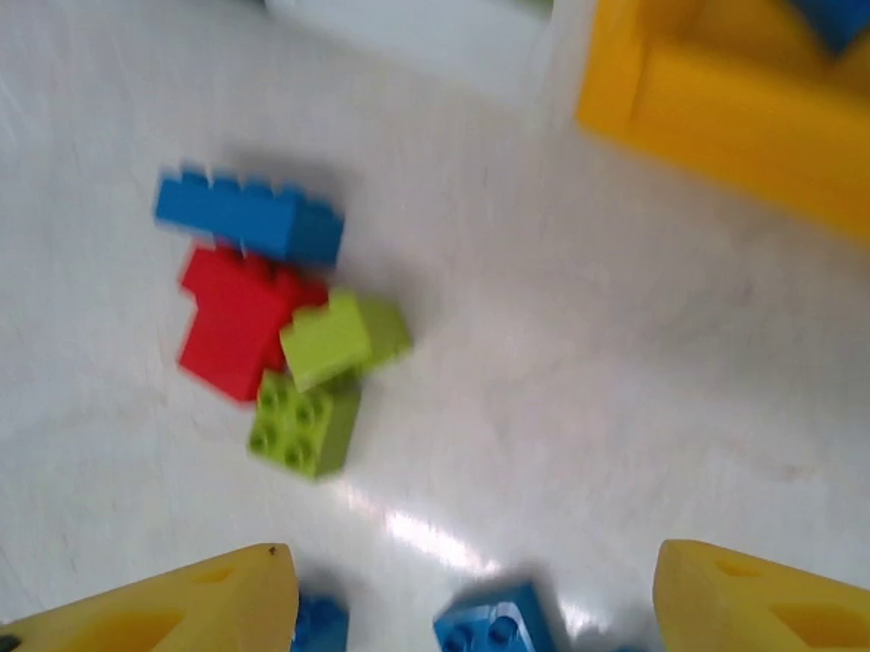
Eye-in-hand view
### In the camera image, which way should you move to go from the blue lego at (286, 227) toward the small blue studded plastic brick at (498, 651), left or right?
Right.

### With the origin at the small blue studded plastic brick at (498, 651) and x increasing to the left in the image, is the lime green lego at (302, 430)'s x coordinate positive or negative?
Positive.

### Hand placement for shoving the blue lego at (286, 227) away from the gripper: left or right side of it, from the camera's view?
Right.

